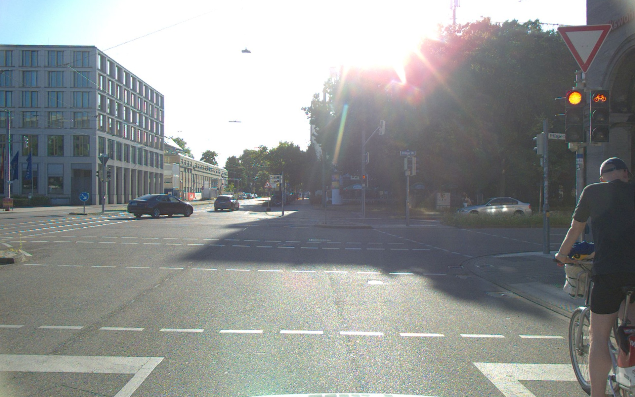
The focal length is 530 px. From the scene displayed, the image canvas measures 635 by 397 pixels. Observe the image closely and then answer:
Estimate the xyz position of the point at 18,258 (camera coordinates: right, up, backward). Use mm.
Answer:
(-6420, -1276, -11264)

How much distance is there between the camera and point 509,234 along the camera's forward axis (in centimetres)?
2110

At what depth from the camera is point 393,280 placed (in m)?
10.4

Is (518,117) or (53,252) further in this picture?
(518,117)

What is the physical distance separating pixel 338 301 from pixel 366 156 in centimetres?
3776

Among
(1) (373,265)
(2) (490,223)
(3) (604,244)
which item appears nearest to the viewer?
(3) (604,244)

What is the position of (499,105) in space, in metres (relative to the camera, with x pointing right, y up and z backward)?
(13.93, 6.73, -42.15)

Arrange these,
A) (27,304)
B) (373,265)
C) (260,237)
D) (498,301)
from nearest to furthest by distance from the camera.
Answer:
(27,304)
(498,301)
(373,265)
(260,237)

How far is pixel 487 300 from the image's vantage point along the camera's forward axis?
8438 mm

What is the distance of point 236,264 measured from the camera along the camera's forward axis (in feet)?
39.4

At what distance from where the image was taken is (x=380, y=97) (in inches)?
1995

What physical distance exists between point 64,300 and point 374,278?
5.52 meters

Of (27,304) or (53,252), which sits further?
(53,252)

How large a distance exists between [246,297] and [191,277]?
217cm

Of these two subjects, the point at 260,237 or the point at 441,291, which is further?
the point at 260,237

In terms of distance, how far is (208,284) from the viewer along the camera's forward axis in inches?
373

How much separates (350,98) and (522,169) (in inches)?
763

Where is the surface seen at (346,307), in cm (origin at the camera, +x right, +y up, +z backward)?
(31, -141, -705)

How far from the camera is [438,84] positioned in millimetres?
41870

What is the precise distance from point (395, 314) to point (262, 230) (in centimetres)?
1589

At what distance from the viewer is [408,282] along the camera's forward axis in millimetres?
10127

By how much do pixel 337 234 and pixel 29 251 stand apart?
36.2 feet

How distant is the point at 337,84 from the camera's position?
2034 inches
